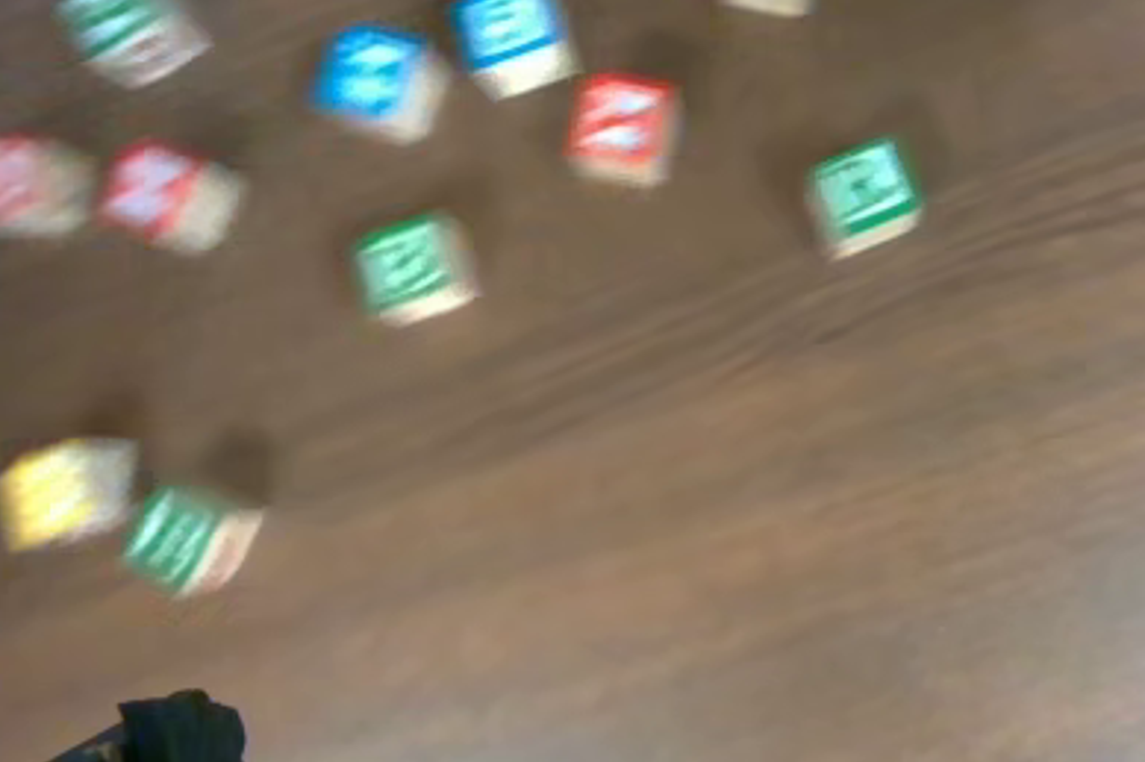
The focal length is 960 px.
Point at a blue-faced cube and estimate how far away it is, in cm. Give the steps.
Location: (510, 19)
Opposite edges: (466, 53), (564, 20)
Span in the image = √((564 − 466)² + (53 − 20)²) = 103 px
Real span ≈ 3.9 cm
Distance = focal length × real span ÷ span in the image = 960 × 3.9 ÷ 103 = 36.3 cm
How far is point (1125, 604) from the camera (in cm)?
35.7
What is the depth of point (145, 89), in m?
0.412
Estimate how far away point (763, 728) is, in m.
0.367
